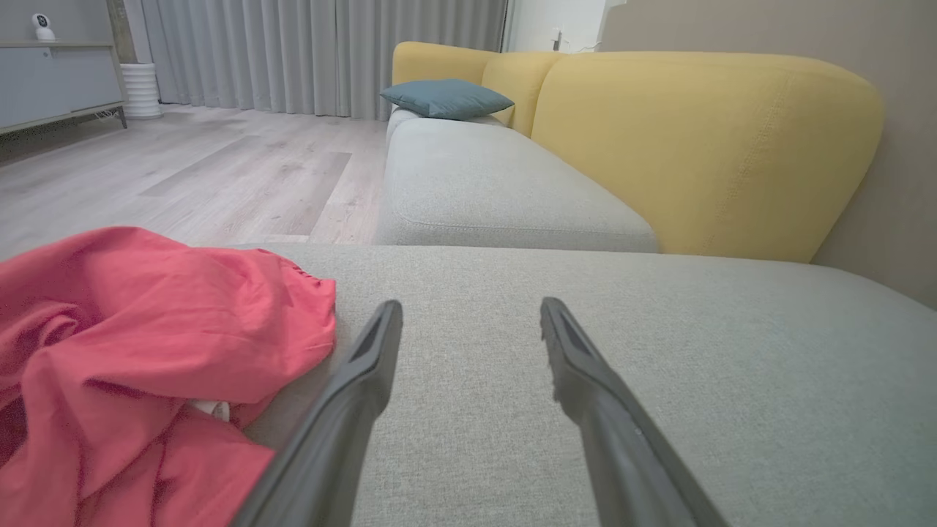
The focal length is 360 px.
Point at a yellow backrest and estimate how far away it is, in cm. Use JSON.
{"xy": [727, 137], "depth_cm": 62.4}
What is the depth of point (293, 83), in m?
3.155
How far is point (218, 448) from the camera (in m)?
0.172
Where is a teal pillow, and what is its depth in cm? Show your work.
Position in the image: (450, 97)
Edge pixels: (387, 99), (509, 99)
Apparent span = 509 - 387 = 122 px
True span: about 58.9 cm
Depth = focal length * true span / apparent span = 360 * 58.9 / 122 = 173.8 cm
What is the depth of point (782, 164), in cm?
59.2
